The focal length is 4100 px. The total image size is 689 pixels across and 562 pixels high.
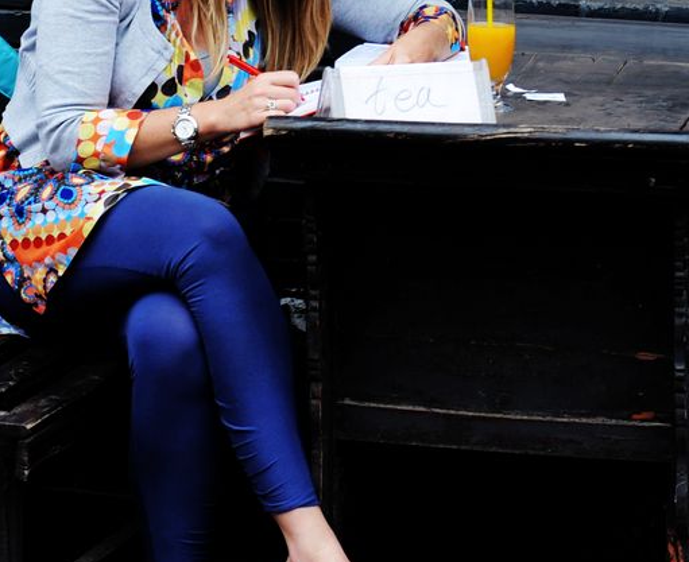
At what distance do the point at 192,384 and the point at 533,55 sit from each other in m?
1.26

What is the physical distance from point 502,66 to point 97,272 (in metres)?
0.84

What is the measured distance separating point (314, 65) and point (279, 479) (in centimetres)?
108

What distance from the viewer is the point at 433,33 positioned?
310 inches

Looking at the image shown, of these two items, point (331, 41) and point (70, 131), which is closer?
point (70, 131)

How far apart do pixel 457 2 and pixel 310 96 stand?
1562mm

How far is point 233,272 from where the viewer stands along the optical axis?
276 inches

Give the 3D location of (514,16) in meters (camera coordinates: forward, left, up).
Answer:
(7.90, -0.33, 0.51)

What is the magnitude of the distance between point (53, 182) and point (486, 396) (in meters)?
0.88

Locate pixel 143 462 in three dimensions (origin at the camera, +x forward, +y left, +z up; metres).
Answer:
(7.16, 0.35, -0.32)

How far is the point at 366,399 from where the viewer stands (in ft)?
23.2

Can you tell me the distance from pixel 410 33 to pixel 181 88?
589 millimetres

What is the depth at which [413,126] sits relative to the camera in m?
6.48

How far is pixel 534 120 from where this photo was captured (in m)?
6.71

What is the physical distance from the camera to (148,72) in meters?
7.30

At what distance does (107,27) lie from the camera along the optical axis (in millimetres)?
7154

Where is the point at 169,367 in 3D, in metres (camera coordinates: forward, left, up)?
(7.00, 0.30, -0.15)

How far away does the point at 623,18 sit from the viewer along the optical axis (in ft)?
27.2

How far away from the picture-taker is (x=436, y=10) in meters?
8.02
